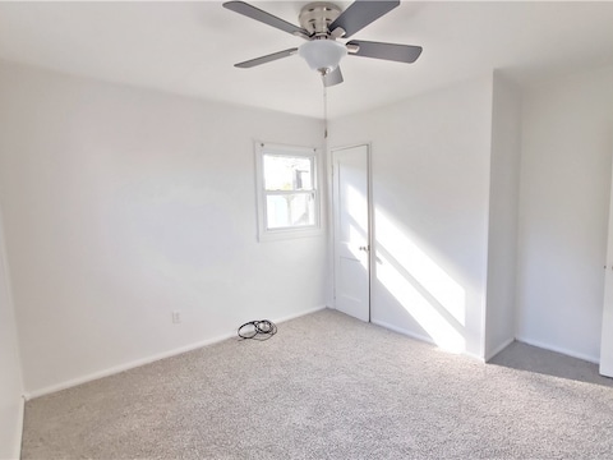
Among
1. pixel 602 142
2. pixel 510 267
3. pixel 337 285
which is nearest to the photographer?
pixel 602 142

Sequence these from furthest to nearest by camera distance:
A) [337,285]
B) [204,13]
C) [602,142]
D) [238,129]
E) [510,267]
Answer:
[337,285] > [238,129] > [510,267] > [602,142] > [204,13]

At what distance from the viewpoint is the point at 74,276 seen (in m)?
2.85

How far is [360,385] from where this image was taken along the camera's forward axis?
254 centimetres

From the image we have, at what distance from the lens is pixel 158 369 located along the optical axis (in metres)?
3.03

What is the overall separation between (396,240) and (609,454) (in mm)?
2208

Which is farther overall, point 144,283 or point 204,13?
point 144,283

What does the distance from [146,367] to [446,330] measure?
2704mm

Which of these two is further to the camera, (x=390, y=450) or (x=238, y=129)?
(x=238, y=129)

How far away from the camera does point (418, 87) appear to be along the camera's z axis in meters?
2.85

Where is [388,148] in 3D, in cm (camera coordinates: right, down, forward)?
(87, -84, 337)

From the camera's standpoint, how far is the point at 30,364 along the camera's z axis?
274 centimetres

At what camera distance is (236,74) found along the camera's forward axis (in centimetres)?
268

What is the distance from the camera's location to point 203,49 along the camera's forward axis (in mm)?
2247

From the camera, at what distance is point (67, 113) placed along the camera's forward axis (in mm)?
2758

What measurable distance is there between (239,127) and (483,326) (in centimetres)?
303

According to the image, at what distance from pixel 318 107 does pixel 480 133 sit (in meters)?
1.73

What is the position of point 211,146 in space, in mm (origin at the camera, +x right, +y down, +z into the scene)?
(-905, -822, 3419)

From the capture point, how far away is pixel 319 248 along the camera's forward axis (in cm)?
427

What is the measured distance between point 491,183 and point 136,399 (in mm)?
3188

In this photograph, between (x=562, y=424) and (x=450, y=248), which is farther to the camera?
(x=450, y=248)

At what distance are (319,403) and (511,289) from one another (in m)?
2.06

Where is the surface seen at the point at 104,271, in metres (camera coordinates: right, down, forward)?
(-1.63, 0.34, 2.96)
